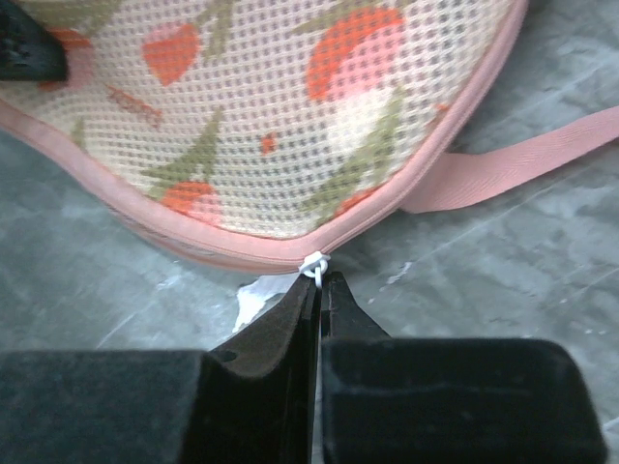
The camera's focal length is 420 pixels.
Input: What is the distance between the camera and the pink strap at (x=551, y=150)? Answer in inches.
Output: 5.4 in
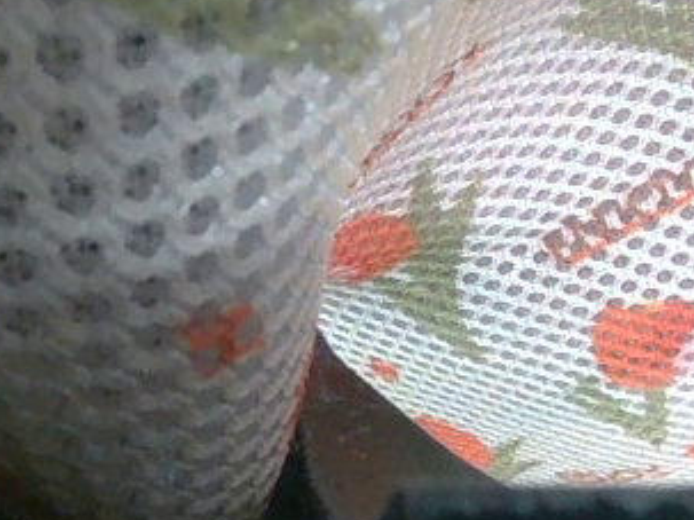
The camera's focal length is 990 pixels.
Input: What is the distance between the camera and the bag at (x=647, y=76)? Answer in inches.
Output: 5.0 in
